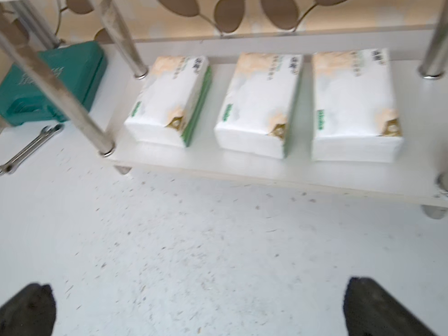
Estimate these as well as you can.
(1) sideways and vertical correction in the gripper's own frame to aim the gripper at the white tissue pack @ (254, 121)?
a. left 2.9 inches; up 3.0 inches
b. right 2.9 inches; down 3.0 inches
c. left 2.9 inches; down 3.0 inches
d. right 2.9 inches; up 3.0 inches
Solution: b.
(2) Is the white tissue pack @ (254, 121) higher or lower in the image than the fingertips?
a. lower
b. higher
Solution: b.
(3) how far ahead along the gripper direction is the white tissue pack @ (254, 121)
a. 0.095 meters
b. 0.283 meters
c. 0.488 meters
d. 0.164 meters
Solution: b.
